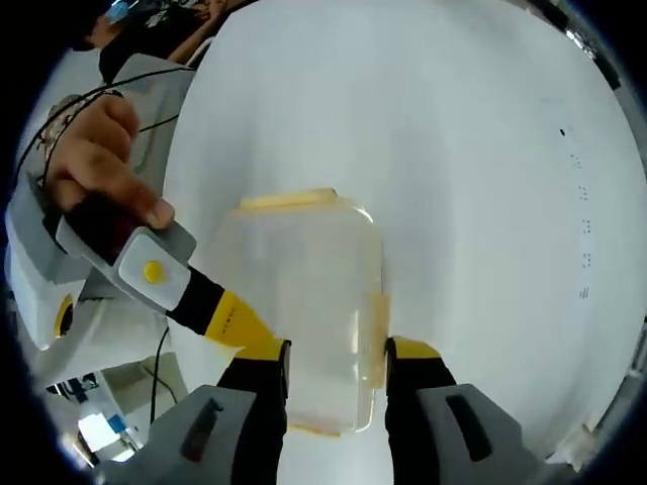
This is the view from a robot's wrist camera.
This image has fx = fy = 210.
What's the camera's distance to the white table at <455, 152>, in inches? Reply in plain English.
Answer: Measured from the camera, the white table at <455, 152> is 6 in away.
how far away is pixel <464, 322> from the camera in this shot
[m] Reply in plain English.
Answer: Looking through the camera, pixel <464, 322> is about 0.16 m away.
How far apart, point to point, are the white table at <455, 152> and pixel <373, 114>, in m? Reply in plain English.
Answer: Taking depth into account, the white table at <455, 152> and pixel <373, 114> are 0.09 m apart.
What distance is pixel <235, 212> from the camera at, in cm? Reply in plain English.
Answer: Pixel <235, 212> lies at roughly 21 cm from the camera.
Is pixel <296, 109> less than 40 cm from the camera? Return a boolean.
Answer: True
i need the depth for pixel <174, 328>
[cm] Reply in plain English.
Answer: The range from the camera to pixel <174, 328> is 25 cm.
